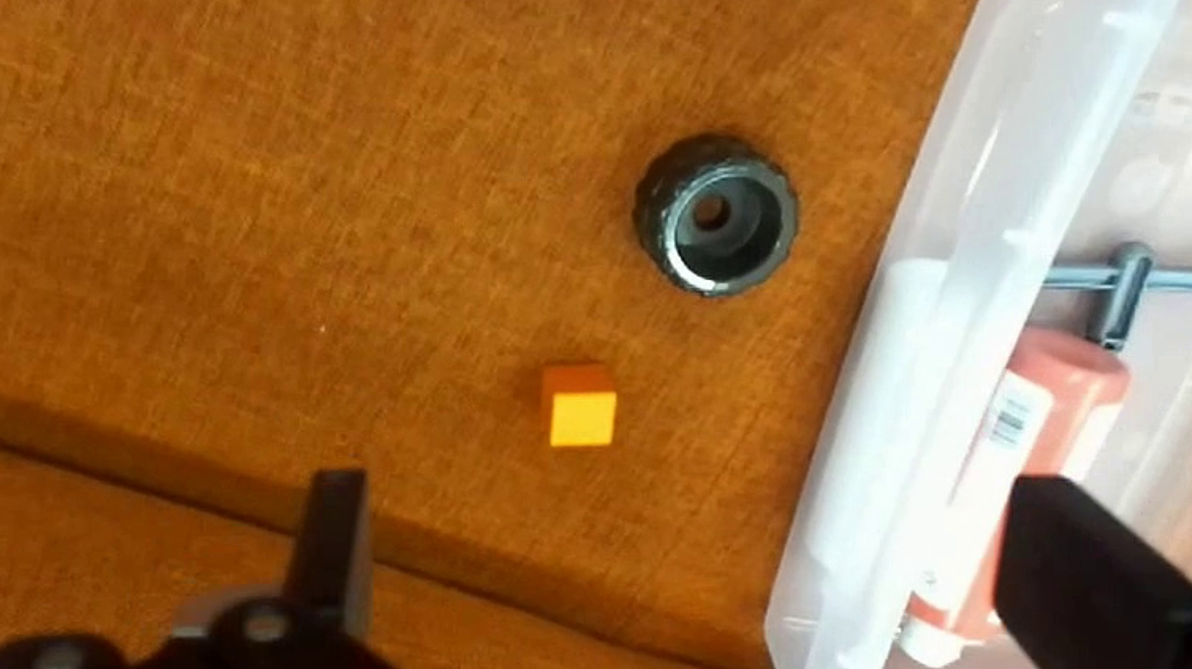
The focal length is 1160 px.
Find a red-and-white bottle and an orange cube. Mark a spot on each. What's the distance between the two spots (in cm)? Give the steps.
Red-and-white bottle: at (1061, 385), depth ~ 47.0 cm
Orange cube: at (581, 416), depth ~ 48.0 cm
Difference across the image ~ 19.3 cm
Depth difference = 48.0 - 47.0 = 1.0 cm
Total distance = sqrt(difference across the image**2 + depth difference**2) = sqrt(19.3**2 + 1.0**2) = 19.3 cm
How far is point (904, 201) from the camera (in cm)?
47.2
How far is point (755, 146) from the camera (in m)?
0.463
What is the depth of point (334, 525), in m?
0.139
